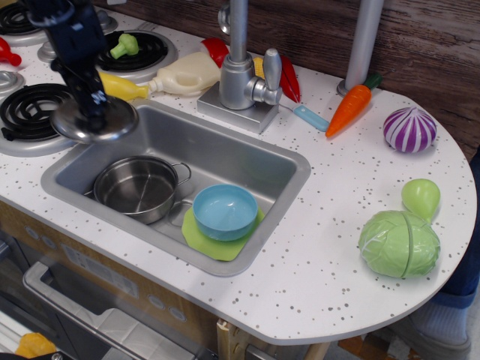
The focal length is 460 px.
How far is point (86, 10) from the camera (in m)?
0.41
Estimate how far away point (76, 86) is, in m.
0.43
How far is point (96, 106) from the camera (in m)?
0.47
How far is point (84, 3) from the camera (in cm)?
40.8
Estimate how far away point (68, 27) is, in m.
0.41
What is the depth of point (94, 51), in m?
0.43
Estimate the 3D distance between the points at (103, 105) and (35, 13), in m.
0.11
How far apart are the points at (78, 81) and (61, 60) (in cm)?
2.4
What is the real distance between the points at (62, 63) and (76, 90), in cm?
2.7
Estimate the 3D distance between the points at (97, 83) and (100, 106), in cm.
3.3
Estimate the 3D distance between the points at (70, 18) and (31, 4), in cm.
3.2
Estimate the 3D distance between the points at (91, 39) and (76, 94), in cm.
5.4
